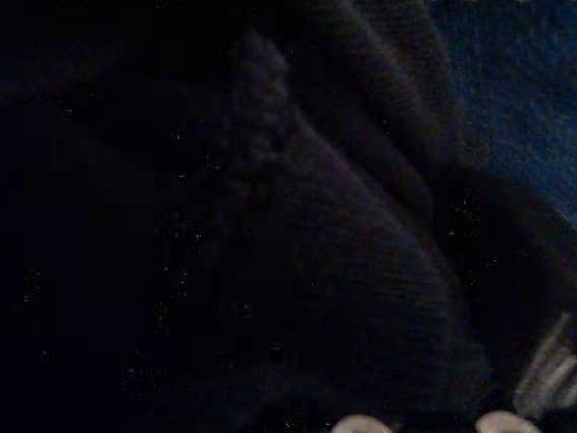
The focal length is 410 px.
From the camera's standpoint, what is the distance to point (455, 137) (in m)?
0.080

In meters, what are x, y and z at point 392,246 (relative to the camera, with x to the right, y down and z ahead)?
(0.015, 0.004, 0.059)

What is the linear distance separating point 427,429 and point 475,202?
1.48 inches

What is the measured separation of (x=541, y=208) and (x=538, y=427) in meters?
0.032

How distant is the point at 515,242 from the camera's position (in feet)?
0.209

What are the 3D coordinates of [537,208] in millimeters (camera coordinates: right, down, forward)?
(40, -1, 67)

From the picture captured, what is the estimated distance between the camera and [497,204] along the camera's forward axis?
0.225 ft

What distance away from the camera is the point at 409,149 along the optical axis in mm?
70

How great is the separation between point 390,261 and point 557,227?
0.027 m

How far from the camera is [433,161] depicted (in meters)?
0.074

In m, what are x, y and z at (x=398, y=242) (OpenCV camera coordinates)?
(0.016, 0.004, 0.059)

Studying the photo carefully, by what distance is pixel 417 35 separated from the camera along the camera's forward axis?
68 mm

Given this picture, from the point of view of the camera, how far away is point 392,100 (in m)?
0.064

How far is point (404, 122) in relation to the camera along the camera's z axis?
0.223ft

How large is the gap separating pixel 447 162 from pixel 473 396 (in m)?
0.040

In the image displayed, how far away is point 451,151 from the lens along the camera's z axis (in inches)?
3.10
